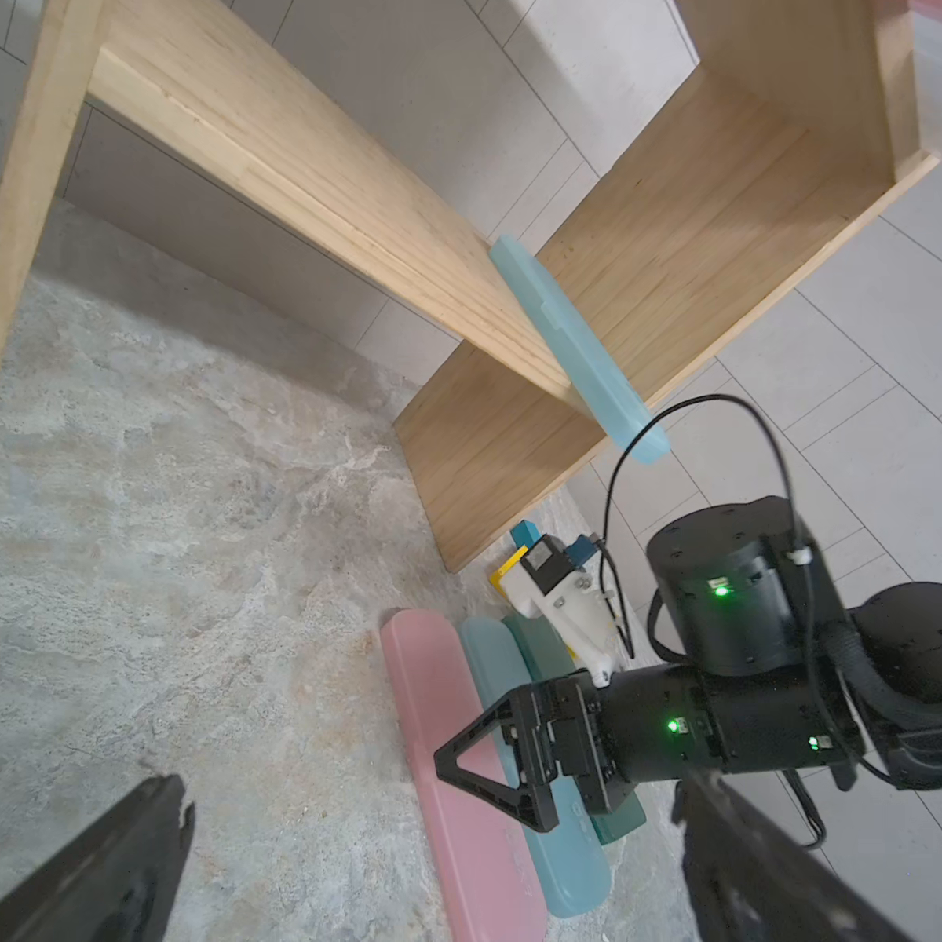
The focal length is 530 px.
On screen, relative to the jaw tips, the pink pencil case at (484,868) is lower.
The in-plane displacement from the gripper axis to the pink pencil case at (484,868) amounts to 3 cm right and 26 cm down.
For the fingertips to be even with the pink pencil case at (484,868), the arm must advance 14 cm.
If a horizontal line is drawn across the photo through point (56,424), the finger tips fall below it.
